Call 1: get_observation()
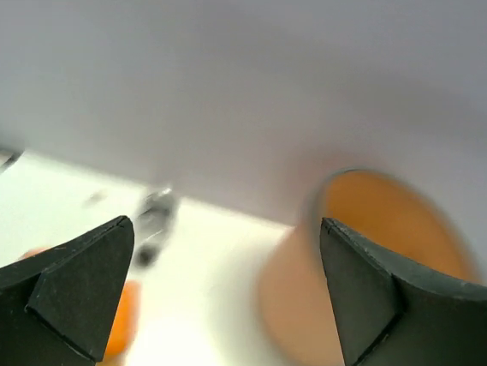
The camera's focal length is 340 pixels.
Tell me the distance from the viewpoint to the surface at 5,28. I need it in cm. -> 43.8 centimetres
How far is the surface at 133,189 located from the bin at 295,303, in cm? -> 36.2 centimetres
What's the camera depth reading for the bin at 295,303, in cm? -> 44.5 centimetres
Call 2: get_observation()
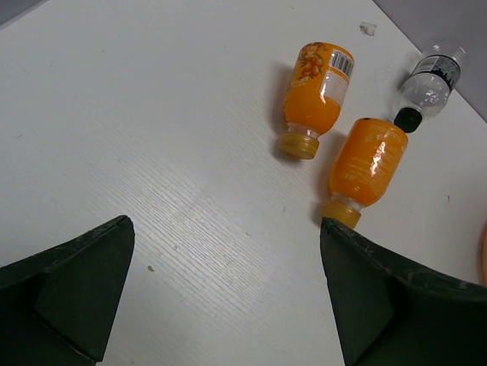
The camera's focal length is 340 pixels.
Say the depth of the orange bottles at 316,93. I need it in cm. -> 34.7 centimetres
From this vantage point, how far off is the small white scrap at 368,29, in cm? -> 48.6 centimetres
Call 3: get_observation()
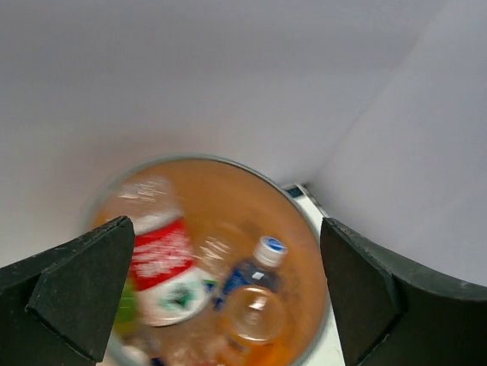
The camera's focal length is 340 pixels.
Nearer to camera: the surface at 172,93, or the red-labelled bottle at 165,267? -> the red-labelled bottle at 165,267
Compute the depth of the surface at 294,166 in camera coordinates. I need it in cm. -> 71.9 centimetres
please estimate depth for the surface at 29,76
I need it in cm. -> 27.8 centimetres
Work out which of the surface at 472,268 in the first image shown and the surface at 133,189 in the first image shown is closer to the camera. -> the surface at 472,268 in the first image shown
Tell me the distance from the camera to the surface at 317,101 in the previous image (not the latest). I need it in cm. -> 34.8 centimetres
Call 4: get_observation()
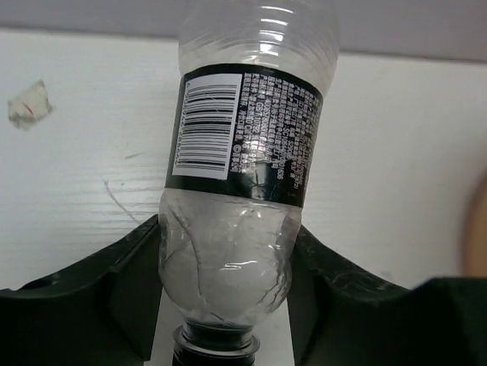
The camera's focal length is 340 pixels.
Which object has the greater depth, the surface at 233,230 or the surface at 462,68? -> the surface at 462,68
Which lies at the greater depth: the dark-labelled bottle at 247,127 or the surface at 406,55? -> the surface at 406,55
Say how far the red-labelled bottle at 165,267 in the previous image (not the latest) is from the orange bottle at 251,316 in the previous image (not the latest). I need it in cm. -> 9.3 centimetres
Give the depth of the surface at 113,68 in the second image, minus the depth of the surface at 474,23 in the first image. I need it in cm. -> -6.9 centimetres
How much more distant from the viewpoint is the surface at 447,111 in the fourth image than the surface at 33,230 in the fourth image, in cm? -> 7.5 centimetres
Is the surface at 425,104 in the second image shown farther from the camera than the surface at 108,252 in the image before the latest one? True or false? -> true
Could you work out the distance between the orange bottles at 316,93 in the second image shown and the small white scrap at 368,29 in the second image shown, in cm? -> 21.6 centimetres
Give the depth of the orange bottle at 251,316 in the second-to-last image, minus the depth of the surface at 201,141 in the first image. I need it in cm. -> -24.9 centimetres
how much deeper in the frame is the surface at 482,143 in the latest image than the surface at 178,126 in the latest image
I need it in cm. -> 15.4 centimetres
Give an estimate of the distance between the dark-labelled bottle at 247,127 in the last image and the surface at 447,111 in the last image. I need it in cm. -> 23.7 centimetres
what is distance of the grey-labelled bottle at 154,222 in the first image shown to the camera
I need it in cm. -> 54.2 centimetres
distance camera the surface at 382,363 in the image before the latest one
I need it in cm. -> 8.3 centimetres
